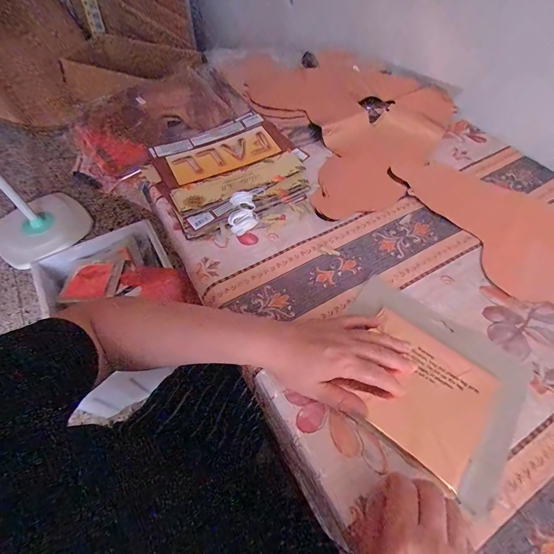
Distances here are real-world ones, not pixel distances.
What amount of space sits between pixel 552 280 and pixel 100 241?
105.9 cm

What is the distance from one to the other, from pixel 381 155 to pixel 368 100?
0.12m

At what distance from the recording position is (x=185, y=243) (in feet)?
1.40

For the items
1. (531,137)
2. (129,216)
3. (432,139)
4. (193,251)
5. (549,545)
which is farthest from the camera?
(129,216)

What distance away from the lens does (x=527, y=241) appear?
43.3cm

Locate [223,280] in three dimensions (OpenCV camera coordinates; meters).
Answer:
(-0.071, 0.004, 0.391)

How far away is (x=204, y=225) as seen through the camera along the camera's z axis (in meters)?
0.41

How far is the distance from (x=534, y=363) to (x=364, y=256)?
21.7cm

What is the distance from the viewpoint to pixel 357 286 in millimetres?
391

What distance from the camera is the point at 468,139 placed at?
544 millimetres

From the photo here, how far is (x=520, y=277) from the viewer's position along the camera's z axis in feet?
1.31

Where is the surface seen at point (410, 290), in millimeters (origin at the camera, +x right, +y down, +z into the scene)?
(170, 17, 390)

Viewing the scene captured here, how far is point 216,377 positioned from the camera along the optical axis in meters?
0.50

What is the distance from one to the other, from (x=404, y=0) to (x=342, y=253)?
53.5 cm

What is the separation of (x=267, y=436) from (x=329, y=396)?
227mm

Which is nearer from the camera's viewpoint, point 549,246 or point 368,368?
point 368,368

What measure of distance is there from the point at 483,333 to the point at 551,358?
6.8 centimetres

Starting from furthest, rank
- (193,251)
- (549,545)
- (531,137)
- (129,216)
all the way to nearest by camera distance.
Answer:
1. (129,216)
2. (531,137)
3. (193,251)
4. (549,545)

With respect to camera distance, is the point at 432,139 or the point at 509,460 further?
the point at 432,139

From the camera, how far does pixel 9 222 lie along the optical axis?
1182 mm

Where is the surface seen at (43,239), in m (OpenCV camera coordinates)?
(-0.942, -0.151, 1.188)

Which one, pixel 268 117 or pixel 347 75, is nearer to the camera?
pixel 268 117

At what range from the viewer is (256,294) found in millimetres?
382
